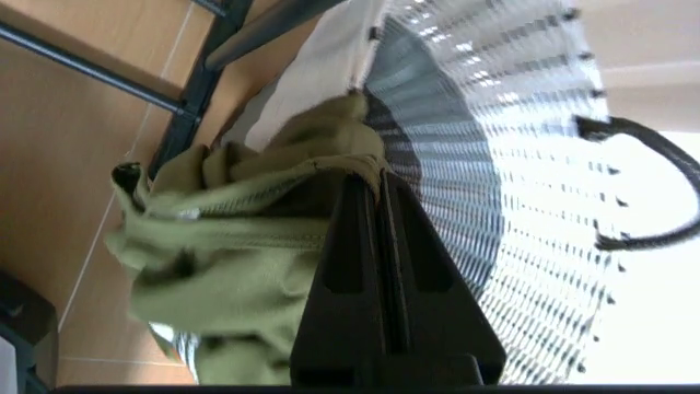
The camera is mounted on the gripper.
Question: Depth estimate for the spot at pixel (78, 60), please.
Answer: About 44.6 cm

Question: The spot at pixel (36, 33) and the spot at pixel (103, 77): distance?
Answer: About 7.8 cm

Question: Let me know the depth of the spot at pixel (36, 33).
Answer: About 42.4 cm

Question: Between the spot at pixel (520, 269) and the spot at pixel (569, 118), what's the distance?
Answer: About 21.9 cm

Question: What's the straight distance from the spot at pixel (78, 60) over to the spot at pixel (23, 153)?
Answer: About 13.9 cm

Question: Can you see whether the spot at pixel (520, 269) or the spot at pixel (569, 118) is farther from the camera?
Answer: The spot at pixel (520, 269)

